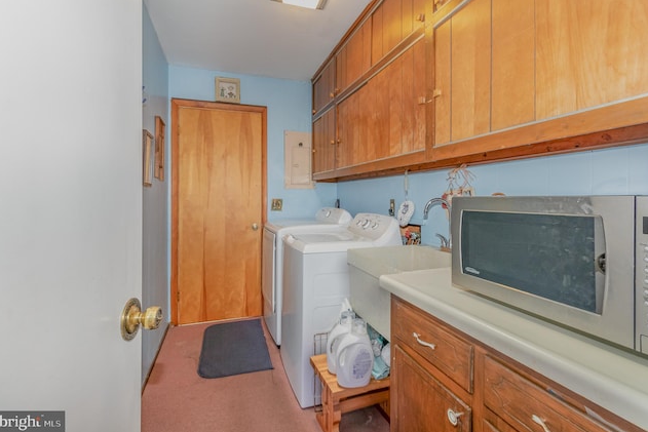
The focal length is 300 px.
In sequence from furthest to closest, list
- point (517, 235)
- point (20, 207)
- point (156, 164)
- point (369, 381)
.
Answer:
point (156, 164) > point (369, 381) > point (517, 235) > point (20, 207)

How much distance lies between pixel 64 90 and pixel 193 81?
9.33 ft

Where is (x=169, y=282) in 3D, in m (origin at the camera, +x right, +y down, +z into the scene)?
(-1.46, 0.63, 2.82)

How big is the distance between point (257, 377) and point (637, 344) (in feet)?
6.74

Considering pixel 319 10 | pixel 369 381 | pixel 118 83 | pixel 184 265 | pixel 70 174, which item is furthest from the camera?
pixel 184 265

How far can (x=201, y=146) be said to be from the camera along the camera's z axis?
2905 millimetres

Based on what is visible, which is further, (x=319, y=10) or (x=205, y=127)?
(x=205, y=127)

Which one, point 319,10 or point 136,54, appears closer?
point 136,54

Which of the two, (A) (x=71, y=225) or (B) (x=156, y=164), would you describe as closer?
(A) (x=71, y=225)

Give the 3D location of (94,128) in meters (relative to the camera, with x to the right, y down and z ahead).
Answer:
(-0.38, -0.15, 0.49)

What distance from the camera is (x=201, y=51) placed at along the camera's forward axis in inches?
99.6

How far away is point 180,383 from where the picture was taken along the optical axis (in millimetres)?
2011

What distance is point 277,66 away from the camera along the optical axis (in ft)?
9.17

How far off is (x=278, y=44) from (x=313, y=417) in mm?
2644

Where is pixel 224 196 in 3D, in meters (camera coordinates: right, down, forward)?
(-1.00, -0.20, 2.98)

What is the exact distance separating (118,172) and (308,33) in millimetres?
2109

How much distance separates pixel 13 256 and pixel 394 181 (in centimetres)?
207

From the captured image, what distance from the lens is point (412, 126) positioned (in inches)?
58.2

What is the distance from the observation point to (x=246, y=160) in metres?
3.04

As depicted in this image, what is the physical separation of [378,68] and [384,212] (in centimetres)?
102

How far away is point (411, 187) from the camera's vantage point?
200cm

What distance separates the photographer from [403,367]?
1073mm

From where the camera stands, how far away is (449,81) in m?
1.24
